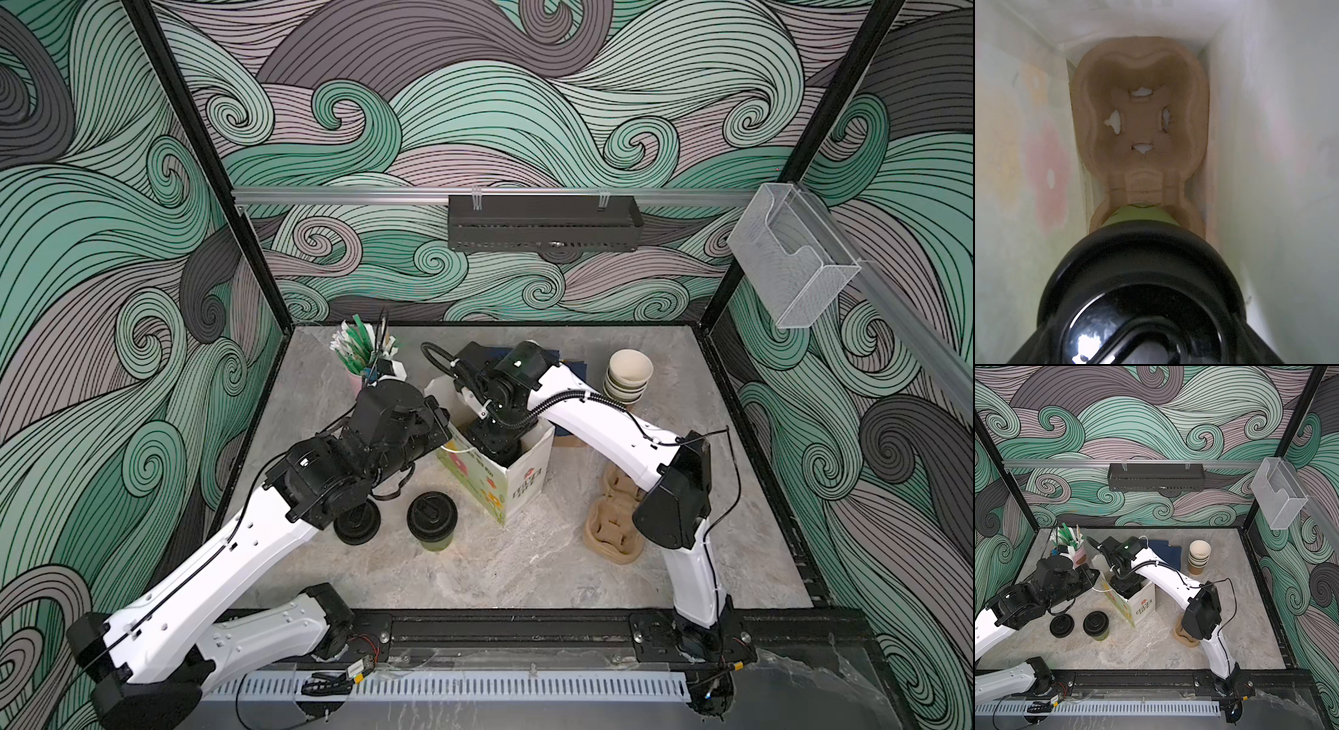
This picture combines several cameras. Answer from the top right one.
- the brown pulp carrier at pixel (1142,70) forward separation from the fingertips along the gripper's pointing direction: 0.144m
